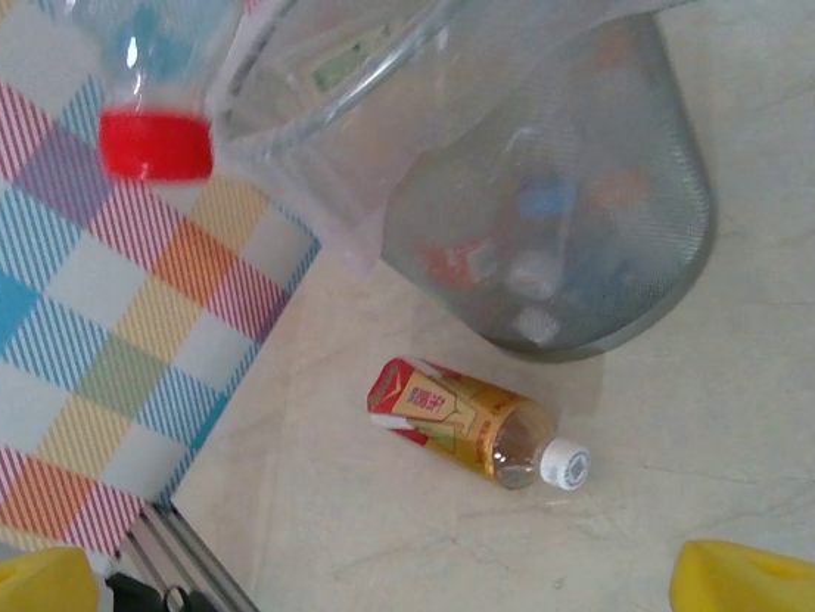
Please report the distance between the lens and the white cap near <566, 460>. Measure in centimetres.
35.6 cm.

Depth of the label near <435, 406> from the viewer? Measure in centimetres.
42.3 cm.

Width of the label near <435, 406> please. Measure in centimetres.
6.0 cm.

